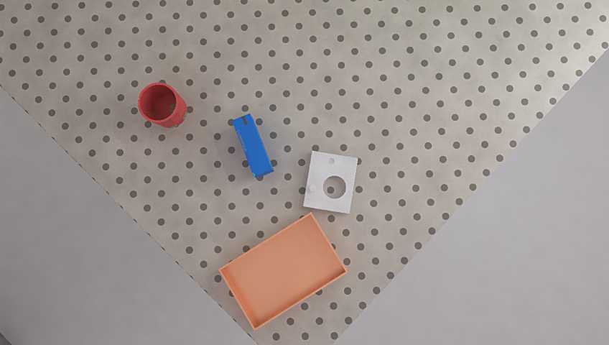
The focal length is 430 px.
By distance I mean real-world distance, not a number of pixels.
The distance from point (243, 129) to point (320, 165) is 0.161m.
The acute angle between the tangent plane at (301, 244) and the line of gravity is 90 deg.
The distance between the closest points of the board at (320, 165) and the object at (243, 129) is 0.066m.
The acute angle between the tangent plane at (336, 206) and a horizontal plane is 0 deg.
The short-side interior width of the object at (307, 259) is 0.122m.
